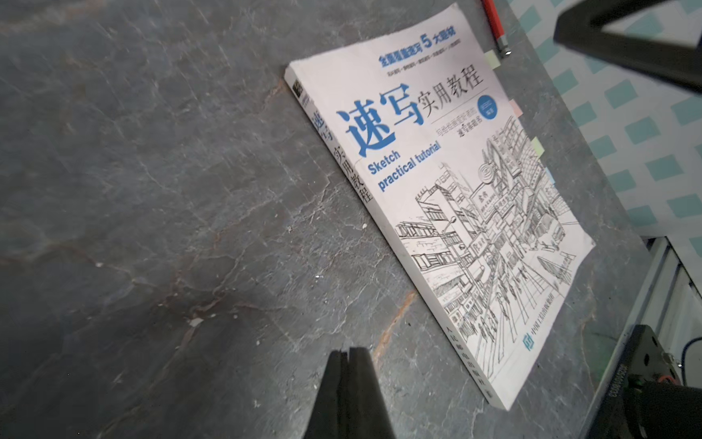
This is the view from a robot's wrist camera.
Input: Which is further into the scene, pixel (112, 421) or pixel (635, 83)?
Output: pixel (635, 83)
Input: Which is further into the scene, pixel (270, 231) or pixel (359, 251)?
Output: pixel (359, 251)
Input: Which is further into the scene, pixel (369, 186) or pixel (67, 404)?
Output: pixel (369, 186)
Input: distance camera pixel (643, 73)
(Unit: millimetres) Number only.
Output: 137
Input: If you measured straight from pixel (112, 421) to pixel (369, 186) with a ruler, what would you get, in millimetres? Number only.
Output: 164
Input: Not the pixel distance, the real one: how far is pixel (270, 231) from pixel (635, 83), in millimetres? Number only.
Output: 547
